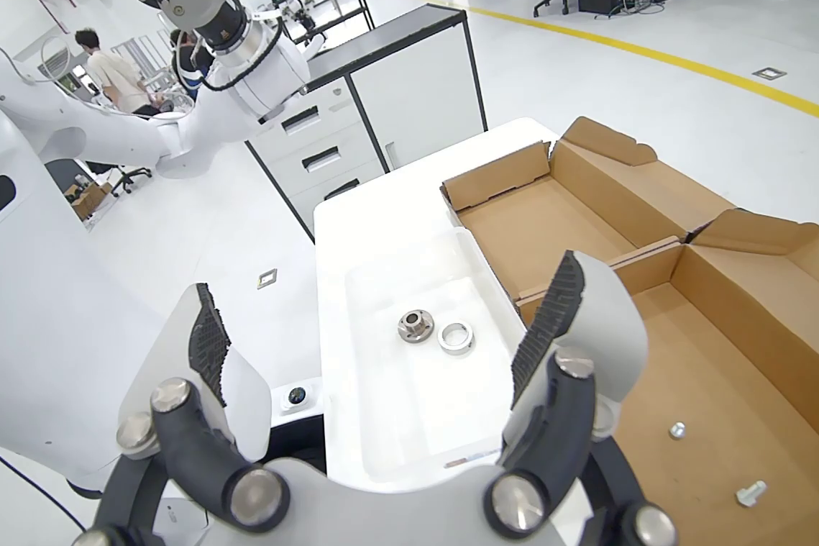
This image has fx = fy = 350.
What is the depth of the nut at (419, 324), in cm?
52.0
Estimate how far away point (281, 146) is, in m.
1.084
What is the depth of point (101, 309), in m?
0.389
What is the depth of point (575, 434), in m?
0.065
